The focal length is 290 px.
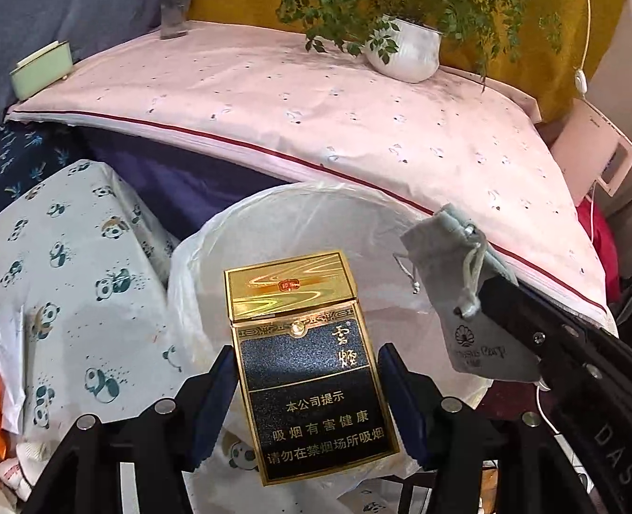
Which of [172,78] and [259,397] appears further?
[172,78]

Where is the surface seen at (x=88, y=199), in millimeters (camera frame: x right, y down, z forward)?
(-255, -70, 249)

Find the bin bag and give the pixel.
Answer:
(258, 216)

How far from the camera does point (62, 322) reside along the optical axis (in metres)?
0.17

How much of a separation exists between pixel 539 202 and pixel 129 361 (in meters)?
0.51

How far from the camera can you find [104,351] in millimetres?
162

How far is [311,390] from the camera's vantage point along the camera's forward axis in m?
0.10

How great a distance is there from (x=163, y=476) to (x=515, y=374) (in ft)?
0.46

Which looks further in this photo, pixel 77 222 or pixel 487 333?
pixel 77 222

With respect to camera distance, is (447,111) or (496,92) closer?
(447,111)

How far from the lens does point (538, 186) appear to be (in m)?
0.36

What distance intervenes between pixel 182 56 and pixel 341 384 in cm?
71.3

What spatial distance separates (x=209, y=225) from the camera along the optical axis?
0.21 metres

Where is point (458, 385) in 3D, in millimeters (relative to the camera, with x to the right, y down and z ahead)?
(116, 102, 197)

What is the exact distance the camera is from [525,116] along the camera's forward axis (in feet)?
1.86

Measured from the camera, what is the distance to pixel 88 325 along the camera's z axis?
17.0 centimetres

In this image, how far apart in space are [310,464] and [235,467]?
82mm

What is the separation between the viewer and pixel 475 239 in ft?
0.35
